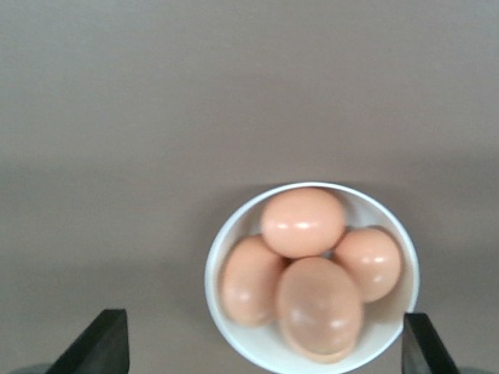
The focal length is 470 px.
If this image were displayed normally, would the brown egg at column 367, row 252 show up on the left or right half? right
To set a sponge in the same half of the image as the brown egg at column 367, row 252, should the robot put it in the left or right half? right
